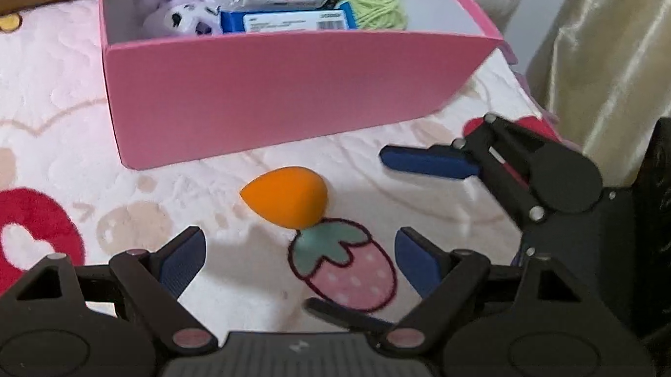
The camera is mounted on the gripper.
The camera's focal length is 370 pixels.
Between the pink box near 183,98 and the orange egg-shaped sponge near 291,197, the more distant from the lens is the orange egg-shaped sponge.
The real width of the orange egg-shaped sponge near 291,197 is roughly 4 centimeters.
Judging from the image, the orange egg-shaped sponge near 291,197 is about 5 centimeters long.
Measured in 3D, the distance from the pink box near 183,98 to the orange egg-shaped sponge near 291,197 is 9 centimeters.
